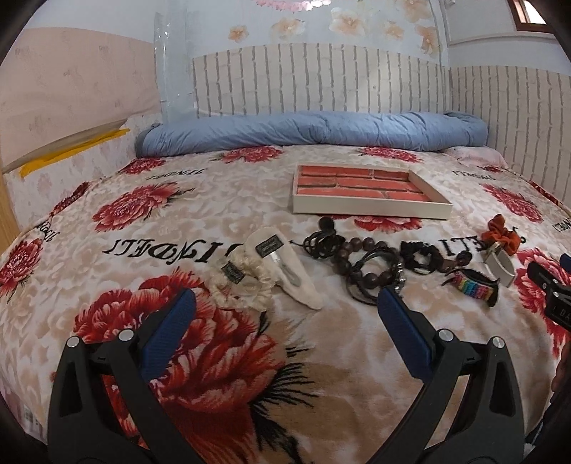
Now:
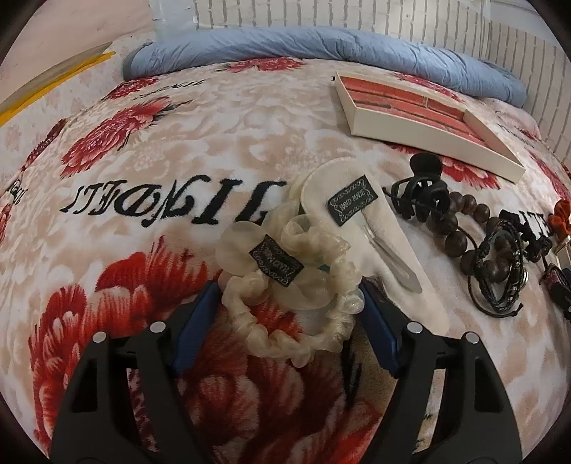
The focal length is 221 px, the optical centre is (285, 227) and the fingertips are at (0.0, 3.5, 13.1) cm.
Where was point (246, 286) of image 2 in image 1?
[218, 281]
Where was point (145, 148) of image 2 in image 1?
[164, 221]
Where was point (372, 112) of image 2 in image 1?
[307, 197]
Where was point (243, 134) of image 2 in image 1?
[226, 216]
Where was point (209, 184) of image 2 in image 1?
[205, 244]
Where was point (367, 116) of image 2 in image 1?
[303, 200]
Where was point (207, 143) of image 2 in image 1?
[204, 222]
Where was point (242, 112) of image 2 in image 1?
[227, 201]
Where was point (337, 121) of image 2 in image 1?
[287, 204]
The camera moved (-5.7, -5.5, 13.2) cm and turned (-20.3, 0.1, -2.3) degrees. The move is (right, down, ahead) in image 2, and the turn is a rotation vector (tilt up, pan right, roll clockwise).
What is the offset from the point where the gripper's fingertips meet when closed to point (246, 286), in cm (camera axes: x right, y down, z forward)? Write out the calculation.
In image 1: (218, 281)
Lens distortion: small
Without the rotation = (218, 281) rotated by (20.3, -0.1, 2.3) degrees = (218, 199)
Parallax in y = 199 − 286 = -87 px
Pixels from centre = 199 − 227 = -28 px
Depth = (focal length × move down − pixels from centre × move ahead) / parallax = (221 × (-5.5) − (-28) × 13.2) / (-87) = (-1215.5 − (-369.6)) / (-87) = -845.9 / (-87) = 9.7 cm
Right of the camera = (x − centre x) × depth / focal length = (246 − 285) × 9.7 / 221 = -1.7 cm
Down from the camera = (y − centre y) × depth / focal length = (286 − 227) × 9.7 / 221 = 2.6 cm
From the fingertips = (right, down, depth) − fingertips = (-1.7, 2.6, 9.7) − (0.0, 3.5, 13.1) = (-1.7, -0.9, -3.4) cm
Between the fingers? maybe
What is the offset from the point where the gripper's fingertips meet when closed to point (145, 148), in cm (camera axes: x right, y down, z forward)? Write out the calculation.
In image 1: (164, 221)
Lens distortion: too large to triangulate
Depth ≈ 22.7 cm
Right of the camera ≈ -17.8 cm
Down from the camera ≈ -10.0 cm
From the fingertips = (right, down, depth) − fingertips = (-17.8, -10.0, 22.7) − (0.0, 3.5, 13.1) = (-17.8, -13.5, 9.6) cm
Between the fingers? no
